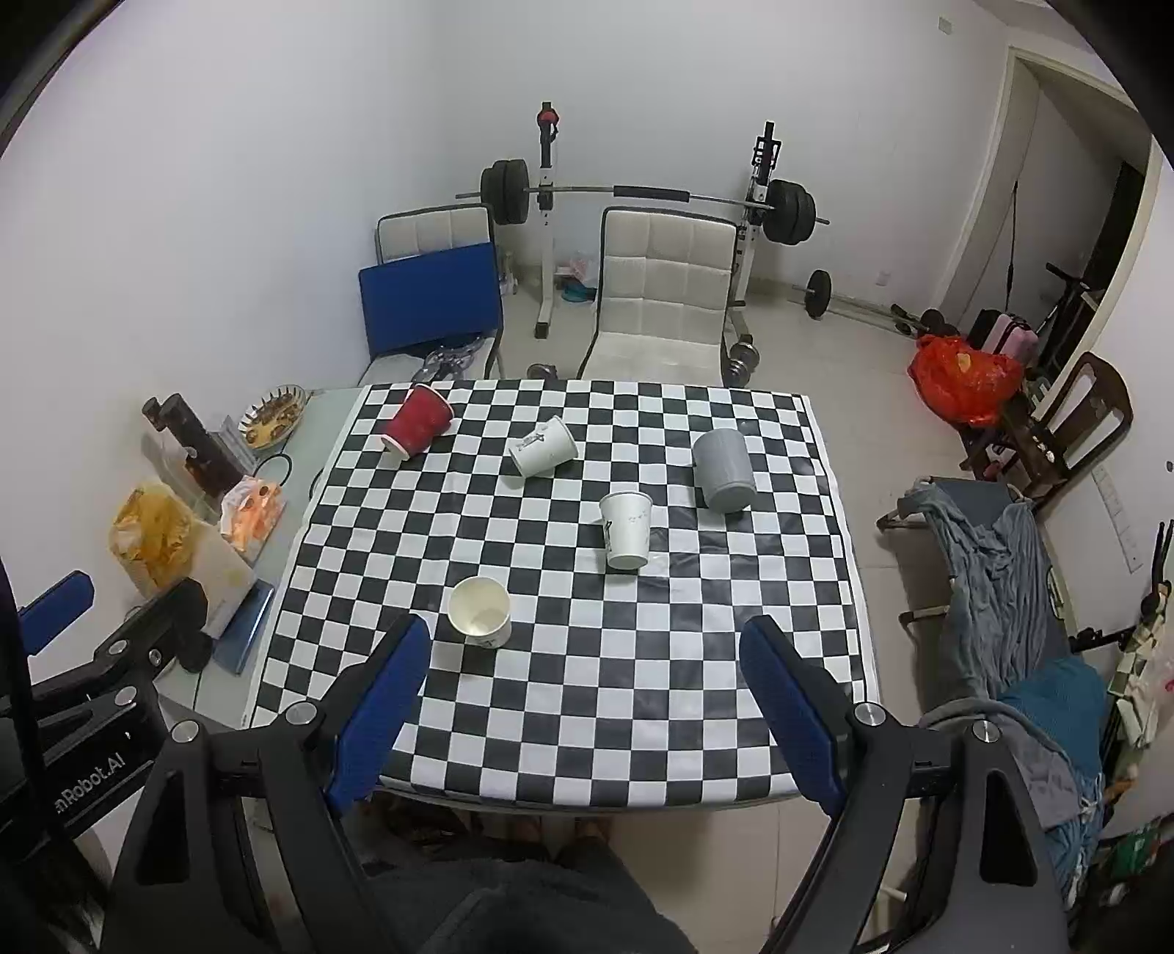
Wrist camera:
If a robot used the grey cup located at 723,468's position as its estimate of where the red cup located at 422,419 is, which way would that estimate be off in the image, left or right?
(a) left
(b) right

(b) right

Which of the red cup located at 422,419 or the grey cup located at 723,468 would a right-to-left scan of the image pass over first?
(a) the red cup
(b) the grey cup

(b) the grey cup

